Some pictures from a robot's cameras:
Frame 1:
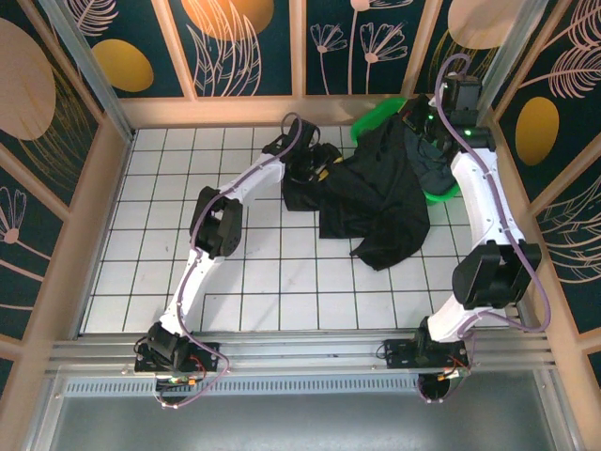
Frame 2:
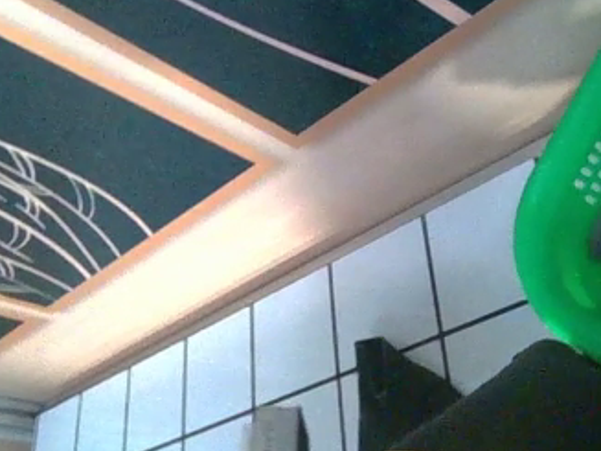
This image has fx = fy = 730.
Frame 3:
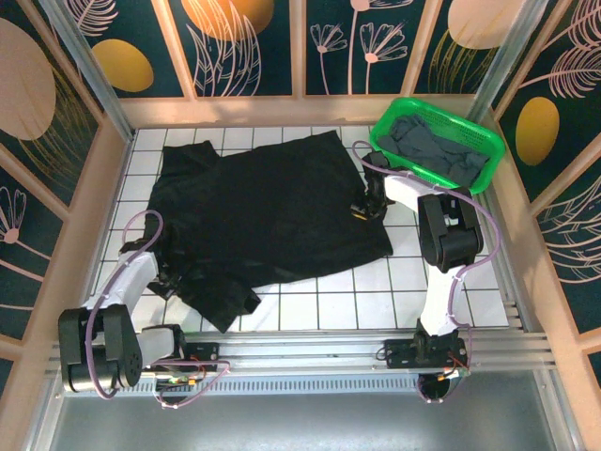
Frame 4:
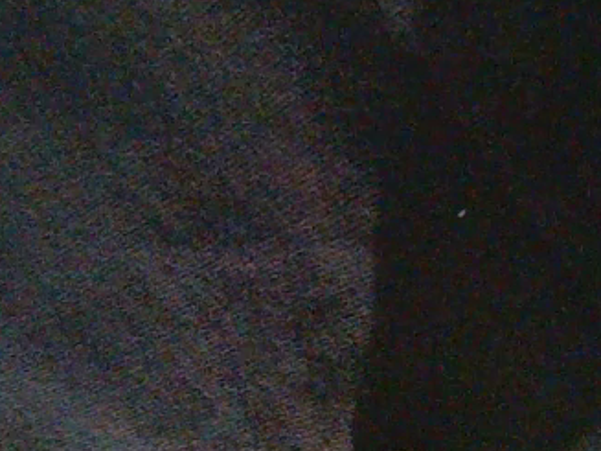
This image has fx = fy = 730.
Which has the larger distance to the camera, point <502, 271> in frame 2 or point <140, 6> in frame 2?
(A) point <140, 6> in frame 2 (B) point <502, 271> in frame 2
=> B
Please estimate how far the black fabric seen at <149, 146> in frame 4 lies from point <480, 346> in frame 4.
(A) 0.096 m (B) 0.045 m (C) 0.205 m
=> B
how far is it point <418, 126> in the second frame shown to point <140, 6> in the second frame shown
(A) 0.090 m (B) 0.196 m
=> B
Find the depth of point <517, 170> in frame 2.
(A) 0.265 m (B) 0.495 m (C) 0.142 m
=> B
